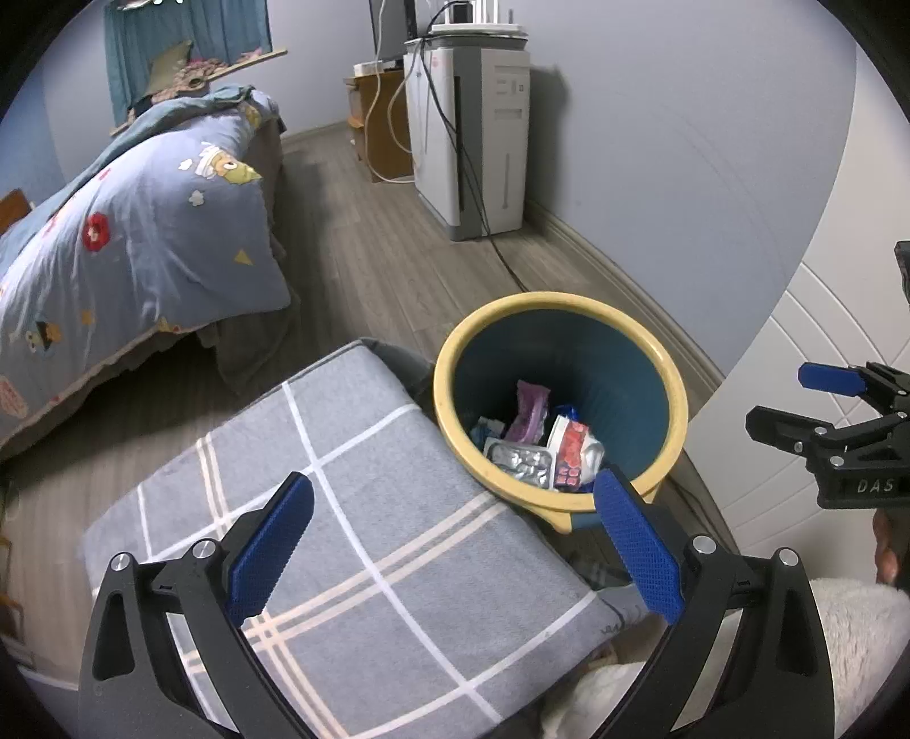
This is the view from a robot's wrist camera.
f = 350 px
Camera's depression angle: 51 deg
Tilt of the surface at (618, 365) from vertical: 4 deg
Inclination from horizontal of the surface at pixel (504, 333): 82 deg
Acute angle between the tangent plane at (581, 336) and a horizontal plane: 84 deg
